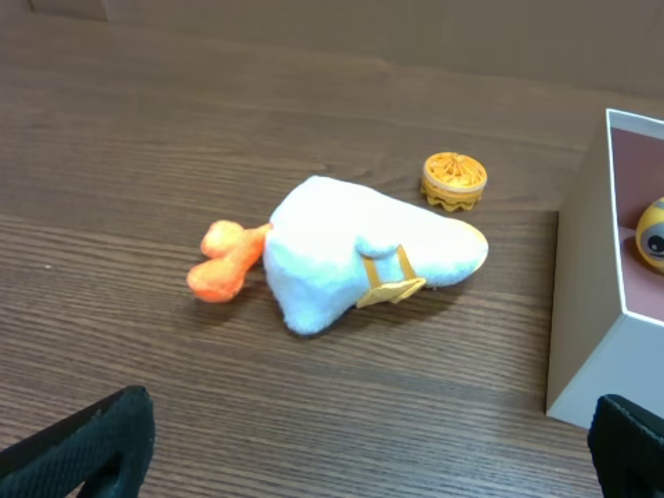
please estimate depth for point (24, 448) 7.0 centimetres.
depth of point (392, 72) 53.6 centimetres.
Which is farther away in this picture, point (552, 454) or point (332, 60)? Point (332, 60).
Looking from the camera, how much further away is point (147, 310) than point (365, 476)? 7.1 centimetres.
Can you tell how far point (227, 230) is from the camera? 27.5 centimetres.
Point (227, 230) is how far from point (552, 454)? 21.6 centimetres.
